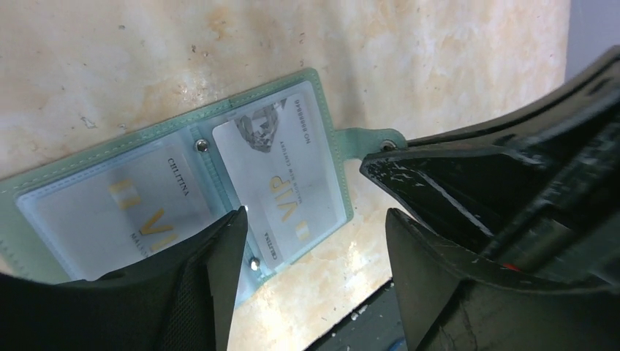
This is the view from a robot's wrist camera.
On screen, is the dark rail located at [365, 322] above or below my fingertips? Below
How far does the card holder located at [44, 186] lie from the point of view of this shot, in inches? Around 4.6 in
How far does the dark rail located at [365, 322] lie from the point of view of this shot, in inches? Around 9.9 in
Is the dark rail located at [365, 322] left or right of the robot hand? Right
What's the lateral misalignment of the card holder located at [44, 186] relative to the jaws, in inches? 4.0 in left
